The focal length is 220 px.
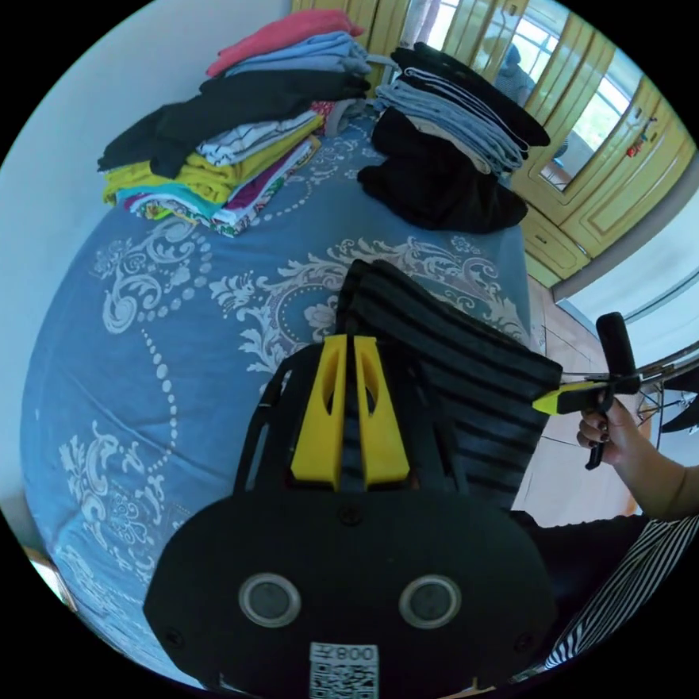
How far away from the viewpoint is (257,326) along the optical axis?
0.965ft

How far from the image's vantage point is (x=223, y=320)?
0.293m

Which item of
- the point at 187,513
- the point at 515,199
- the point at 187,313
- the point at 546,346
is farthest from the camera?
the point at 546,346

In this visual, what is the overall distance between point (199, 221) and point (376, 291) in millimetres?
390

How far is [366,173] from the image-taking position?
15.54 inches

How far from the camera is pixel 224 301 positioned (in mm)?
301

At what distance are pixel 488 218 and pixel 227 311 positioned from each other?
527 millimetres

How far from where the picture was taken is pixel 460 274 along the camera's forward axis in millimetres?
363

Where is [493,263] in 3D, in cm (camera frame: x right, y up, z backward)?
(29.9, 17.9, -38.4)

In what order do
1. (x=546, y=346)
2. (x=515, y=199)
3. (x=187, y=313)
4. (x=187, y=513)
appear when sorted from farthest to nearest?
(x=546, y=346), (x=515, y=199), (x=187, y=313), (x=187, y=513)

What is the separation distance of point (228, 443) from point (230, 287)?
225 mm

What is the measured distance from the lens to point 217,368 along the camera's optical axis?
0.272 meters

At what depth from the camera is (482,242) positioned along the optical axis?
39.9 cm

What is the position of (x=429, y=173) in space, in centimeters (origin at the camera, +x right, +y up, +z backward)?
(17.3, 38.2, -37.5)

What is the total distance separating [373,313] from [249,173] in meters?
0.315

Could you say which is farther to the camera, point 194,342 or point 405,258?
point 405,258

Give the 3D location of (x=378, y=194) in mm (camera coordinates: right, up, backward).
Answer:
(59, 314, -387)

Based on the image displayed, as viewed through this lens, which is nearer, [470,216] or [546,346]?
[470,216]

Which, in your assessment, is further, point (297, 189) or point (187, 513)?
point (297, 189)

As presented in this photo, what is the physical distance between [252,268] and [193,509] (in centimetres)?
36.5

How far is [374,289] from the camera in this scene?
269 millimetres

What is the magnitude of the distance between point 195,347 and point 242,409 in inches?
4.65

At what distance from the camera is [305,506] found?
0.161 feet
